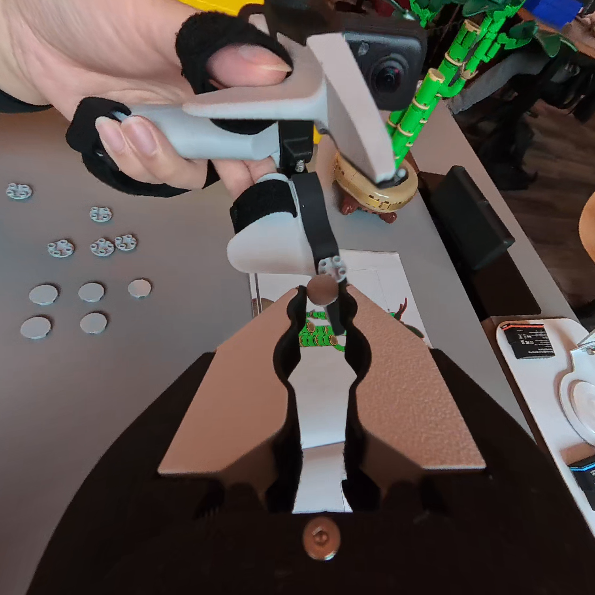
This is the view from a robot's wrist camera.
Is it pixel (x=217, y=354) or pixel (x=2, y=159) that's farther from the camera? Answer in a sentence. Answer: That would be pixel (x=2, y=159).
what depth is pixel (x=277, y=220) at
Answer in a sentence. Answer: Pixel (x=277, y=220) sits about 183 mm away.
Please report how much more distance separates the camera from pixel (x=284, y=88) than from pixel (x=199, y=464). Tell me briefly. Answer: Something like 50 mm.
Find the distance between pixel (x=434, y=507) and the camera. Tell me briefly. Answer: Approximately 56 mm.
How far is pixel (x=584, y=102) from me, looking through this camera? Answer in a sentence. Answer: The camera is 2108 mm from pixel (x=584, y=102).
